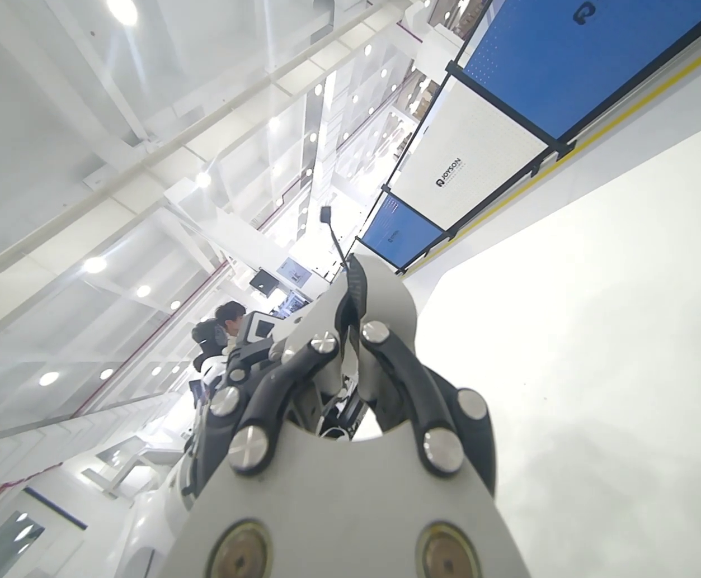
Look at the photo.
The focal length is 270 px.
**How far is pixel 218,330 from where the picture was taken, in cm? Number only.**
177.9

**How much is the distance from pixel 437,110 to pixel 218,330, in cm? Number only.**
252.8

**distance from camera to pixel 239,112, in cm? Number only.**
573.0

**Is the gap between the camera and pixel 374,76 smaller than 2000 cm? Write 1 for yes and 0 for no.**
1

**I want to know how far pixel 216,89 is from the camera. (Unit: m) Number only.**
5.552

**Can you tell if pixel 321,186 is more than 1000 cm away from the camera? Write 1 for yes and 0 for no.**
0

